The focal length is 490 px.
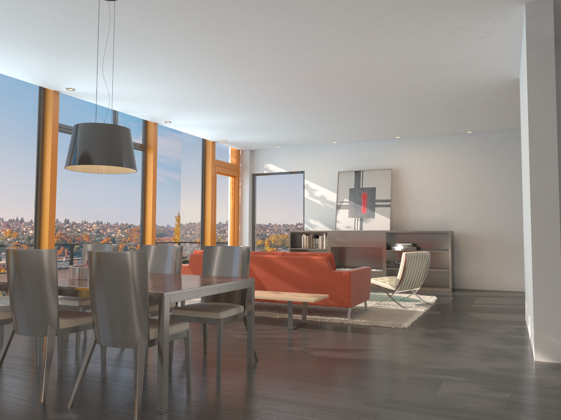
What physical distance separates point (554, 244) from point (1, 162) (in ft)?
21.6

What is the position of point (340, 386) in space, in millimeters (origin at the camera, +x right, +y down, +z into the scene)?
(422, 1276, 3417)

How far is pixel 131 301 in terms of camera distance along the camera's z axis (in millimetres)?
2889

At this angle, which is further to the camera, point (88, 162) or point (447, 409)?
point (88, 162)

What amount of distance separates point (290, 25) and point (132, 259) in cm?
304

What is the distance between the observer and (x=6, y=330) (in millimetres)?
5382

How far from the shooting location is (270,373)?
373cm

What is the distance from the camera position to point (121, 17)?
15.3ft

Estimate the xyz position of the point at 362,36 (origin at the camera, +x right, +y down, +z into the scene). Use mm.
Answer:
(864, -1773, 5092)

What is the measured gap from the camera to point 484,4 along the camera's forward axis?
14.3 feet

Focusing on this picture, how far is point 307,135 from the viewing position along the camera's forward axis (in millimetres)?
10129

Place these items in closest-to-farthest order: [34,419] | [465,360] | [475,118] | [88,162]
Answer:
1. [34,419]
2. [88,162]
3. [465,360]
4. [475,118]

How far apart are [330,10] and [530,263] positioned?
9.93 ft

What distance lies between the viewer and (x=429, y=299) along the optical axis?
782cm

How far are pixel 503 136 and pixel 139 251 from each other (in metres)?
8.69

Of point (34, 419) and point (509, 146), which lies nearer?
point (34, 419)

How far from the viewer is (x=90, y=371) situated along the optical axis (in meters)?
3.77

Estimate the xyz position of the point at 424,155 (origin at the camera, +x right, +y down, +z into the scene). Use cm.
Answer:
(303, -107, 1025)

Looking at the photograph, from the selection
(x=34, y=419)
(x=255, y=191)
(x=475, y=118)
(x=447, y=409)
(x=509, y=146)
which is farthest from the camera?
(x=255, y=191)

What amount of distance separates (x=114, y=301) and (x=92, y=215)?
214 inches

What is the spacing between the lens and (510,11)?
4493mm

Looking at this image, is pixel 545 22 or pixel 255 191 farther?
pixel 255 191

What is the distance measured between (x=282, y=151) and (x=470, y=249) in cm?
474
